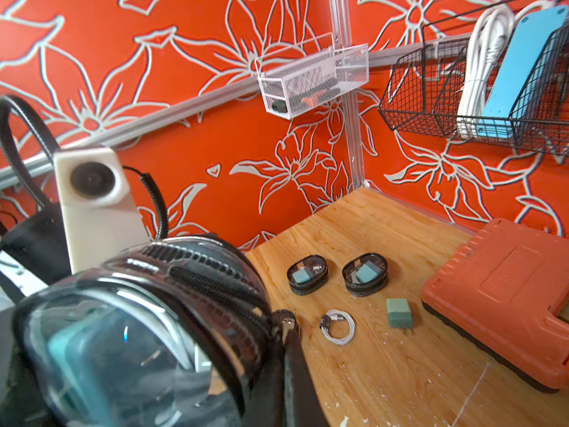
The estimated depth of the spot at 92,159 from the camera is 14 cm.
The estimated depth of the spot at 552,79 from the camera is 35 cm.
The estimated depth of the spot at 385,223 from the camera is 70 cm.
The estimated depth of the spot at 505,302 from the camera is 39 cm.
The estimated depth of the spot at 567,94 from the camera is 36 cm.
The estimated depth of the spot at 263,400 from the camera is 6 cm.
